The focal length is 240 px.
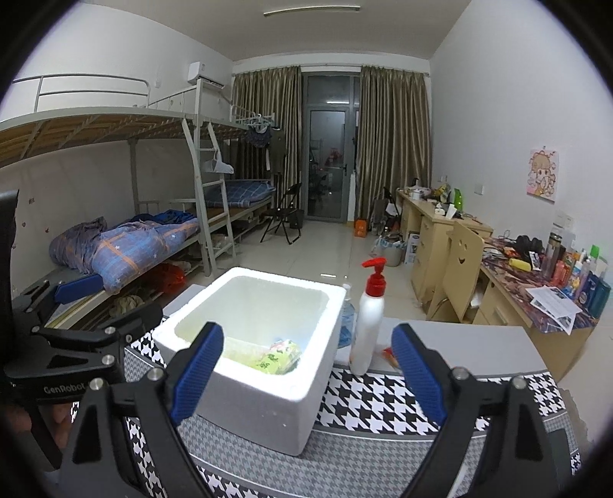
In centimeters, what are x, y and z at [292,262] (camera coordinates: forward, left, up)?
(250.1, 15.5, -1.6)

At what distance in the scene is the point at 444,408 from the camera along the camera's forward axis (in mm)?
60

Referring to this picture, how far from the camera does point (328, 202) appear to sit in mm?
3890

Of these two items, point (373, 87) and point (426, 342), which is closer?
point (426, 342)

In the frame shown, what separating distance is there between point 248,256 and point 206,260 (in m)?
0.599

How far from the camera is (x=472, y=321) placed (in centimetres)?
89.6

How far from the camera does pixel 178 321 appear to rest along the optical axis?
22.5 cm

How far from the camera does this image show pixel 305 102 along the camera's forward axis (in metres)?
3.264

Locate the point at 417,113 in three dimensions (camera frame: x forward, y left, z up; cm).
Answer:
(283.3, -172.1, 228.8)

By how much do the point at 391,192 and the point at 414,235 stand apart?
1.352 meters

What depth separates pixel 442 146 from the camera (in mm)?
2549

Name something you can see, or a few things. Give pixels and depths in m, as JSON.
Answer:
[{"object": "box", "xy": [248, 398], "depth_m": 0.173}, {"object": "green pack", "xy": [277, 357], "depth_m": 0.285}]

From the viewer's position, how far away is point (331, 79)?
303.1 cm

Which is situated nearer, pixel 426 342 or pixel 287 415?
pixel 287 415

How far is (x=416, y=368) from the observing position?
0.084m

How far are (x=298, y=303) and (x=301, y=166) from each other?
3.724m

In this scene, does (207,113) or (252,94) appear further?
(252,94)

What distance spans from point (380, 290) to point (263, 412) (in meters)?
0.212
